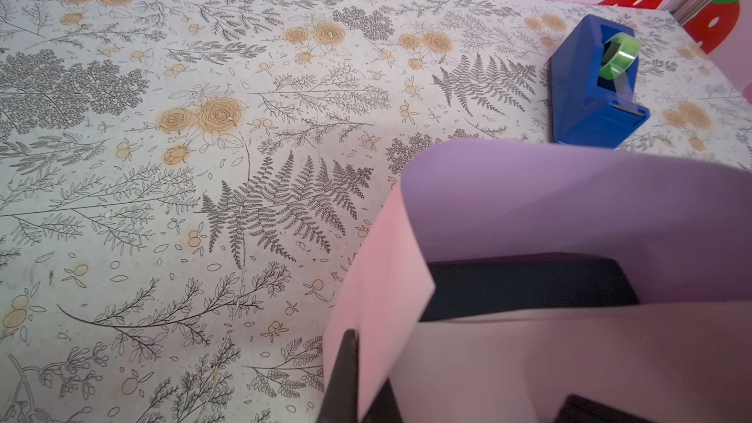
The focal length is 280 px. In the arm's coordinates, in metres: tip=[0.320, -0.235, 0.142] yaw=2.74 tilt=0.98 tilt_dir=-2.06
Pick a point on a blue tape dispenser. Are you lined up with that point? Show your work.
Blue tape dispenser: pixel (593, 92)
Going straight down, the gripper lands at: (333, 351)
Error right in the image ≈ 0.264 m
Error up in the image ≈ 0.221 m
Image right, in the arm's axes = (cos(yaw), sin(yaw)) = (cos(2.74), sin(2.74)) = (-0.920, 0.391)
Image up, in the arm's axes = (-sin(yaw), cos(yaw)) = (-0.391, -0.920)
Move = error right * image right + error up * image up = 0.264 * (-0.920, 0.391) + 0.221 * (-0.391, -0.920) = (-0.329, -0.100) m
New position = tip + move = (0.320, -0.235) + (-0.329, -0.100) = (-0.009, -0.335) m
Distance to move = sqrt((-0.329)^2 + (-0.100)^2) = 0.344 m
Lined up (within 0.02 m)? 0.344 >= 0.02, so no
